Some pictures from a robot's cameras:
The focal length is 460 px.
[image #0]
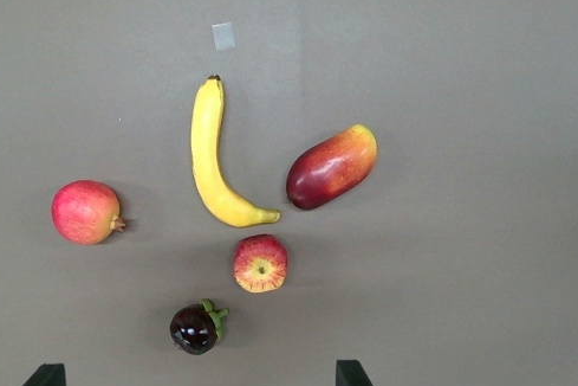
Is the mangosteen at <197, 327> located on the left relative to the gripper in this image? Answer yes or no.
yes
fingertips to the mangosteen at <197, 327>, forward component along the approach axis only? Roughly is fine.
around 37 cm
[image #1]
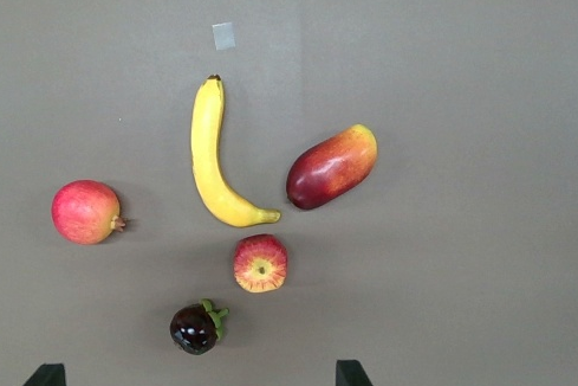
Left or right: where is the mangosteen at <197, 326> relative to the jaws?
left
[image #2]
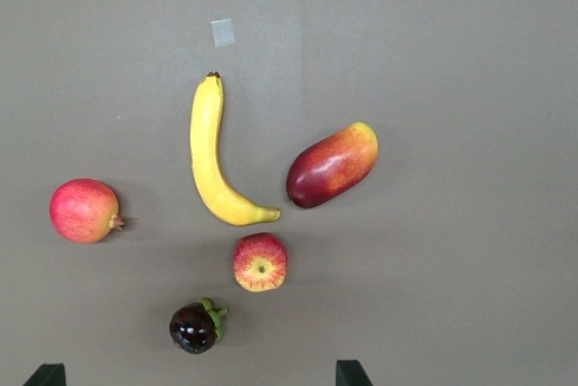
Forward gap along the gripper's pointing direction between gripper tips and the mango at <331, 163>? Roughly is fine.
around 35 cm
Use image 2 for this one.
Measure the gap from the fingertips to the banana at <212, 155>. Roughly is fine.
around 39 cm
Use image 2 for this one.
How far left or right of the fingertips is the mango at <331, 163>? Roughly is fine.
right by 12 cm
